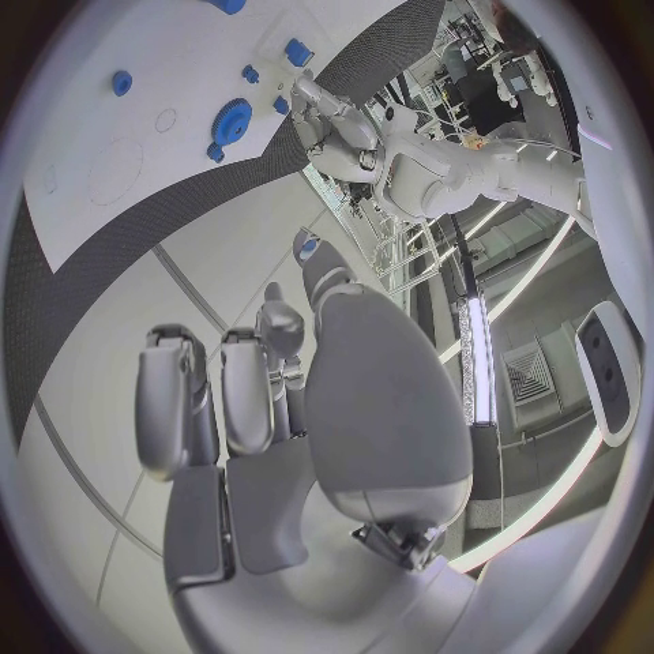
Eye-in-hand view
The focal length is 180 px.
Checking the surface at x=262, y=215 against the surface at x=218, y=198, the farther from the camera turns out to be the surface at x=262, y=215.
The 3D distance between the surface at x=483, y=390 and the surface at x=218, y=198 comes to 33.7 inches.
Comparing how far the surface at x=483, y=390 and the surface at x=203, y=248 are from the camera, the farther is the surface at x=203, y=248.
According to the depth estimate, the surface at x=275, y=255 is 42.5 inches from the camera.
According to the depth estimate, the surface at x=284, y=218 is 44.7 inches from the camera.
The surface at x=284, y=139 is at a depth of 13.7 inches.
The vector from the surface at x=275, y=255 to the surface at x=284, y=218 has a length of 9.3 inches.
